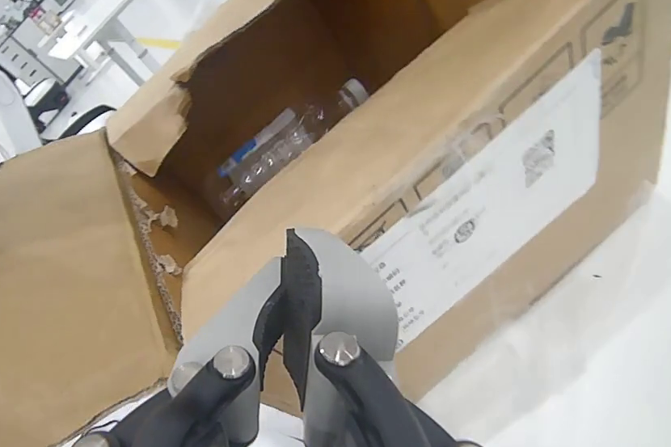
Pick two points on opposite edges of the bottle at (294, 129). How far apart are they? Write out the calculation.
Real size: about 18.0 cm
Endpoints: (211, 201), (355, 78)
Apparent size = sqrt((355 - 211)^2 + (201 - 78)^2) = 189 px
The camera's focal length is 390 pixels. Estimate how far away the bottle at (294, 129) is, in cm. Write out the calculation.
Distance from the camera = focal length * real size / apparent size = 390 * 18.0 / 189 = 37.1 cm
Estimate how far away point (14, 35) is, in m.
4.034
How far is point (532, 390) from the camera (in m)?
0.206
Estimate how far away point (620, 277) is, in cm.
20.7
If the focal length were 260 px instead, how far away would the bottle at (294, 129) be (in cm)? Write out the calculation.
Distance from the camera = focal length * real size / apparent size = 260 * 18.0 / 189 = 24.8 cm
